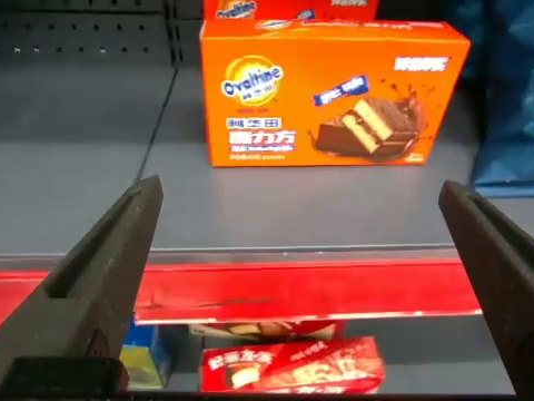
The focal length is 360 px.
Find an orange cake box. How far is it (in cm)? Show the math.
Position in the image: (329, 89)
Edges: (205, 93), (451, 93)
Apparent size = 451 - 205 = 246 px
Actual size ≈ 17.6 cm
Distance = focal length * actual size / apparent size = 360 * 17.6 / 246 = 25.8 cm
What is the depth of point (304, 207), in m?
0.262
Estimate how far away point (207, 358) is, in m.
0.487
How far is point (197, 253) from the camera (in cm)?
22.9
